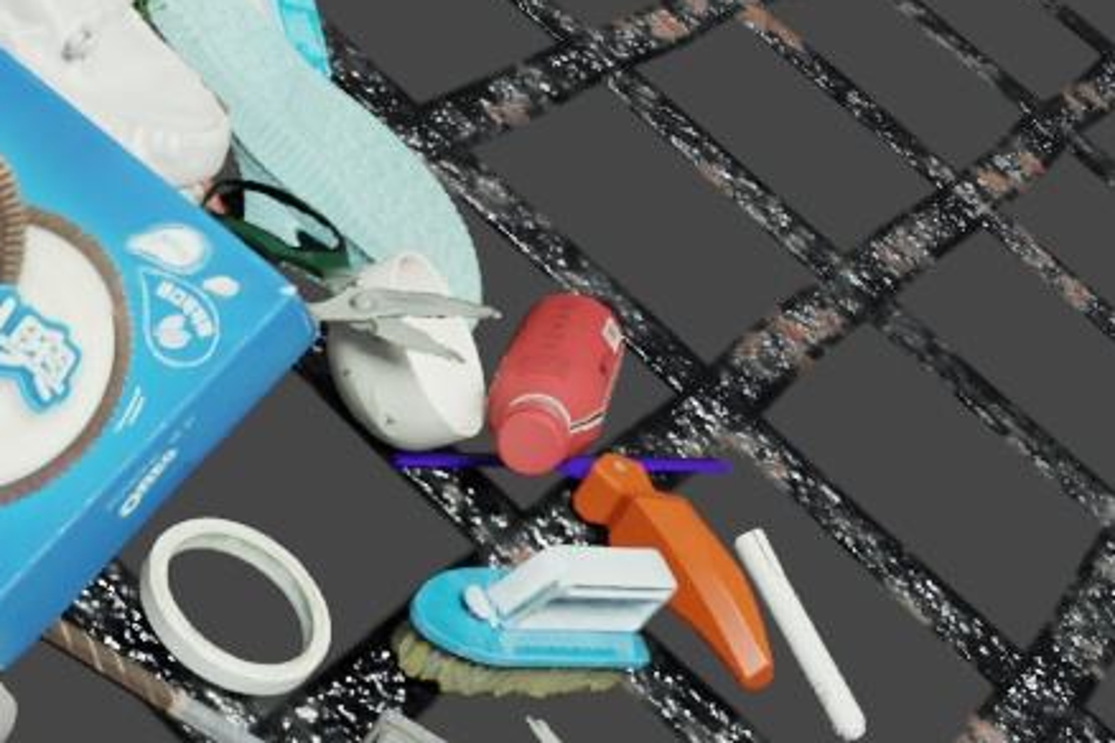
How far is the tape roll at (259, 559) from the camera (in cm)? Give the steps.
Edges: (143, 607), (328, 607)
Physical size across the view ≈ 8.5 cm
Apparent size = 328 − 143 = 185 px
Focal length ≈ 2340 px
Distance from the camera = focal length × physical size / apparent size = 2340 × 8.5 / 185 = 107.5 cm
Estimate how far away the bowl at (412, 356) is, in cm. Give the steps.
Edges: (409, 252), (409, 451)
Physical size across the view ≈ 10.4 cm
Apparent size = 451 − 252 = 199 px
Distance from the camera = focal length × physical size / apparent size = 2340 × 10.4 / 199 = 122.3 cm
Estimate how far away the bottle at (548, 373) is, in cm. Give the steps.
Edges: (581, 294), (526, 475)
Physical size across the view ≈ 10.2 cm
Apparent size = √((581 − 526)² + (475 − 294)²) = 189 px
Distance from the camera = focal length × physical size / apparent size = 2340 × 10.2 / 189 = 126.3 cm
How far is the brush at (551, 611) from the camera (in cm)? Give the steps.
Edges: (410, 600), (671, 598)
Physical size across the view ≈ 12.6 cm
Apparent size = √((671 − 410)² + (600 − 598)²) = 261 px
Distance from the camera = focal length × physical size / apparent size = 2340 × 12.6 / 261 = 113.0 cm
